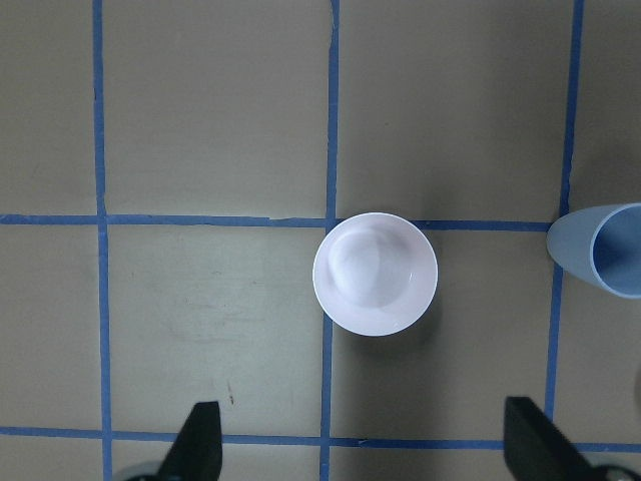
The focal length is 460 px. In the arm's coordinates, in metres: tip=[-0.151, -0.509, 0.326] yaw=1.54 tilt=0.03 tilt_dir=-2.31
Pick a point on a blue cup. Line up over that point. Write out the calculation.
Blue cup: pixel (604, 263)
Going straight down, the gripper lands at: (342, 269)
Error right in the image ≈ 0.266 m
Error up in the image ≈ 0.007 m
Image right, in the arm's axes = (cos(yaw), sin(yaw)) = (cos(1.54), sin(1.54)) = (0.031, 1.000)
Image up, in the arm's axes = (-sin(yaw), cos(yaw)) = (-1.000, 0.031)
Move = error right × image right + error up × image up = 0.266 × (0.031, 1.000) + 0.007 × (-1.000, 0.031) = (0.001, 0.266) m
New position = tip + move = (-0.151, -0.509) + (0.001, 0.266) = (-0.150, -0.243) m
Length of the move = √(0.001² + 0.266²) = 0.266 m
Lined up to begin with (within 0.02 m)? 0.266 ≥ 0.02, so no
